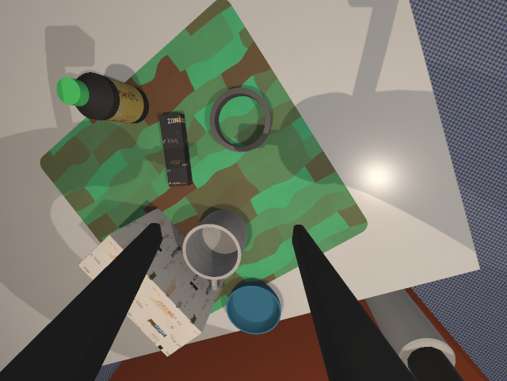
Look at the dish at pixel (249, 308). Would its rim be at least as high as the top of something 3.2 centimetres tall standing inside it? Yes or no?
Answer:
No
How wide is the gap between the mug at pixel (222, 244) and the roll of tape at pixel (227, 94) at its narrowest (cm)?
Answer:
10.1 centimetres
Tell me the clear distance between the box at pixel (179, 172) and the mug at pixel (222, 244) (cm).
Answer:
5.9 centimetres
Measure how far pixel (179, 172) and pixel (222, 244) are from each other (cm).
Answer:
14.3 centimetres
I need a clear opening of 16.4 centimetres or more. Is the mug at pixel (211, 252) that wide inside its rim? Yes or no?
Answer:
No
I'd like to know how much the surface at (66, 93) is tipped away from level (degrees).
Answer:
0 degrees
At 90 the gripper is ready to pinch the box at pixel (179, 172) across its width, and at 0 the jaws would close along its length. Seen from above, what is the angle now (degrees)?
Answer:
85 degrees
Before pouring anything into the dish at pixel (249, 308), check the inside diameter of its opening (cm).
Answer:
9.1 centimetres
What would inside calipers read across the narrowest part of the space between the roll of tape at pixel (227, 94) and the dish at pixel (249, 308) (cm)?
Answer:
22.3 centimetres
